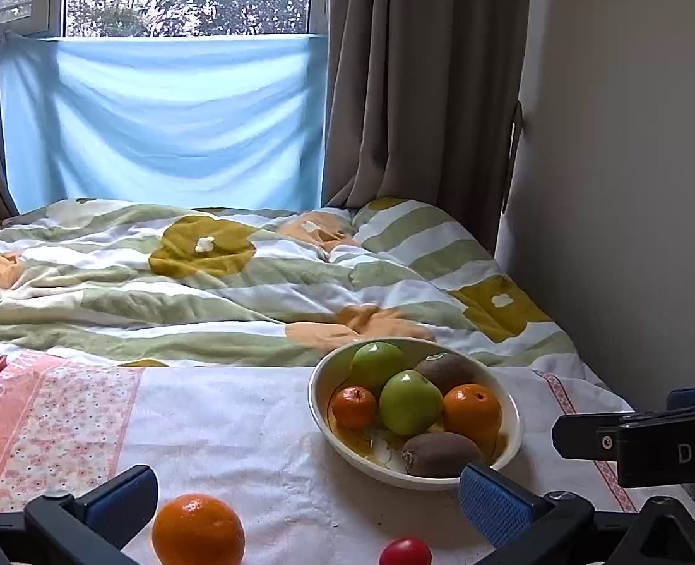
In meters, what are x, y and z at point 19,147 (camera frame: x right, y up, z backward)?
(-1.158, 0.547, -1.360)

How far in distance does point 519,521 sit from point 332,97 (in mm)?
1412

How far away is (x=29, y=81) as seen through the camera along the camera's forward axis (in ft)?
4.186

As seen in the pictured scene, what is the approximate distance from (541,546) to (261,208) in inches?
64.29

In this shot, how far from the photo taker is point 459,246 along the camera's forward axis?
1.214 metres

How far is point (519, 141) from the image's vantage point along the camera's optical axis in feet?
4.773

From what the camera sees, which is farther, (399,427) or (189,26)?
(189,26)

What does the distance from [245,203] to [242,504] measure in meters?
1.402

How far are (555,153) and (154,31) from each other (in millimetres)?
1330

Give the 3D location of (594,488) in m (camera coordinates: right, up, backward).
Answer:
(0.240, -0.183, -0.372)

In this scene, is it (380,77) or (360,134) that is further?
(360,134)

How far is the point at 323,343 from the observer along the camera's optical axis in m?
0.825

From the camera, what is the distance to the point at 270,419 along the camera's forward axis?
1.356ft

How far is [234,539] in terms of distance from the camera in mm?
258

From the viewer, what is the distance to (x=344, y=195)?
1479 mm

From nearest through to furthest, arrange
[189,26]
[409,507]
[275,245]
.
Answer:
[409,507], [275,245], [189,26]

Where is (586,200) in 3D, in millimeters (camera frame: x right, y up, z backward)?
(646, 242, -1151)

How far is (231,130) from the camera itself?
5.038 ft

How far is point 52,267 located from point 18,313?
0.635 feet

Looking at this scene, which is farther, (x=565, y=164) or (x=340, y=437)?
(x=565, y=164)

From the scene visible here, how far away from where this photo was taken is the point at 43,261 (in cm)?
97.8

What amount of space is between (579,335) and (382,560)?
107.3cm

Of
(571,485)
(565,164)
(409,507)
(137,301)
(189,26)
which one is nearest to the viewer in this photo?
(409,507)
